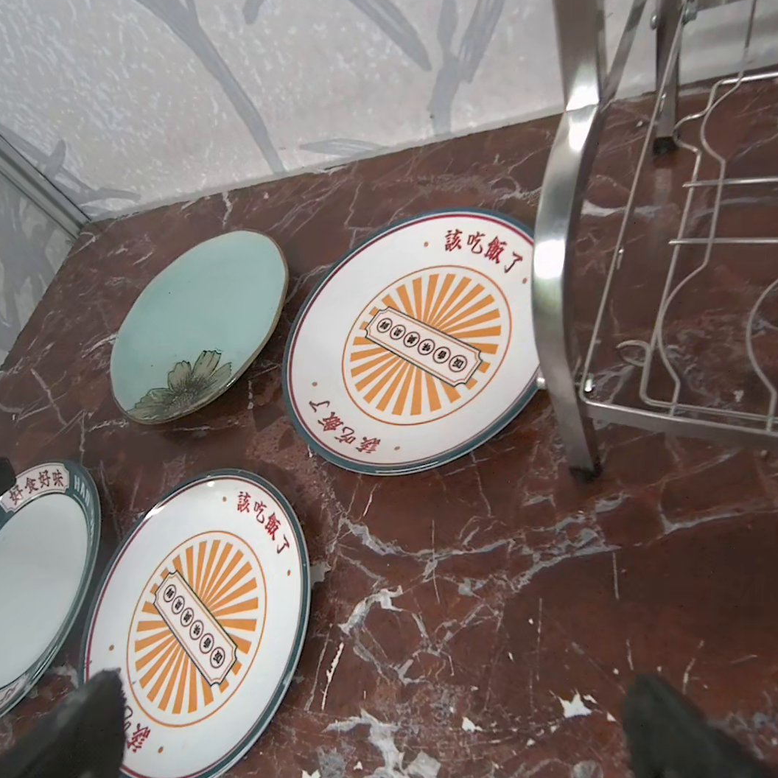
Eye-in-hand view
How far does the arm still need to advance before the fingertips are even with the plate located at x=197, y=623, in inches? about 6.8 inches
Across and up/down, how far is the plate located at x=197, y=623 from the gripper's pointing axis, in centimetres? left: 10.9 centimetres / down: 17.6 centimetres
